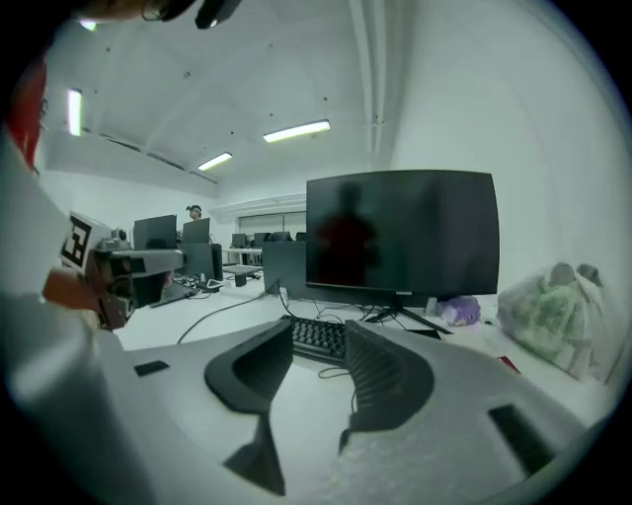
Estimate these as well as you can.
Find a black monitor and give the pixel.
[400, 232]
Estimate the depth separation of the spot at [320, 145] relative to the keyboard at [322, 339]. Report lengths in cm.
~272 centimeters
